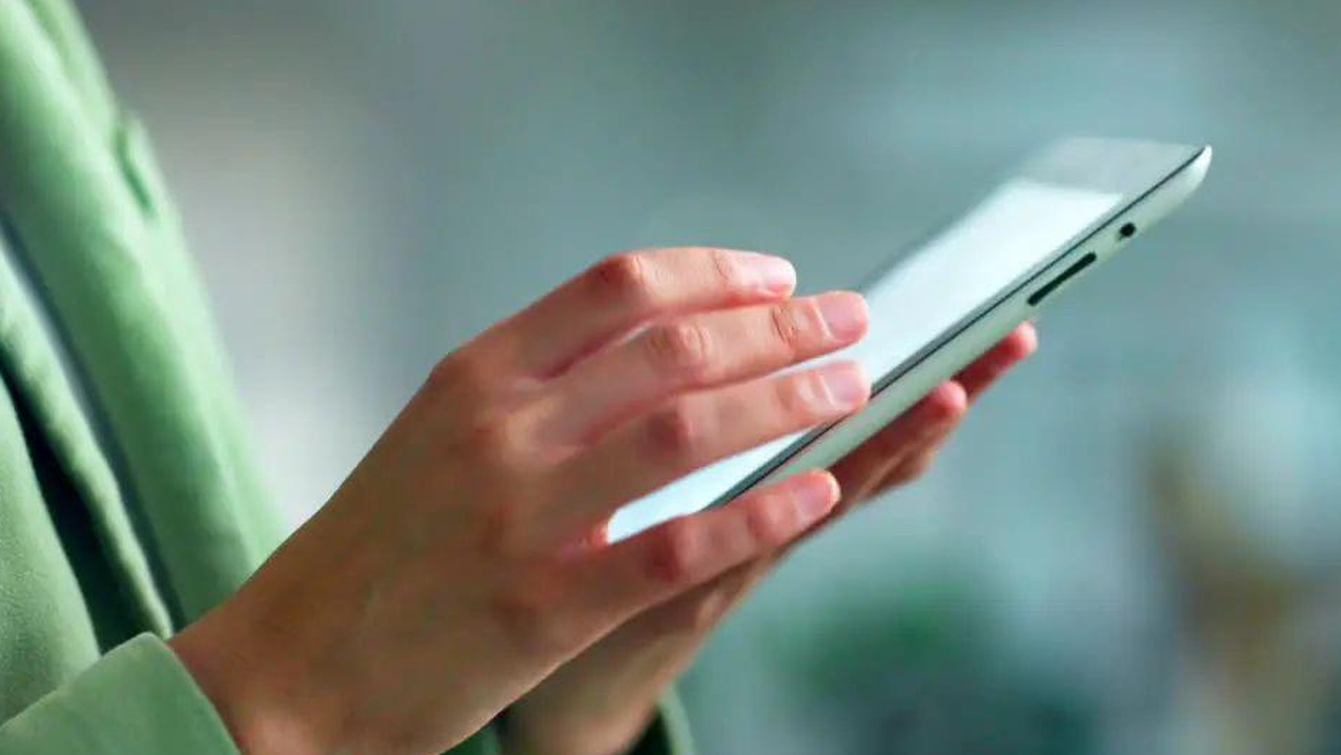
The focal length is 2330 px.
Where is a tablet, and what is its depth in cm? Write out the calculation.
Pixel: (966, 296)
Edges: (609, 538), (1207, 149)
Apparent size = √((1207 - 609)² + (538 - 149)²) = 713 px
Real size ≈ 19.5 cm
Distance from the camera = focal length × real size / apparent size = 2330 × 19.5 / 713 = 63.7 cm
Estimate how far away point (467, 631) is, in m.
0.50
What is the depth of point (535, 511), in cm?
49.9
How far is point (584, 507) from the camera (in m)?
0.50
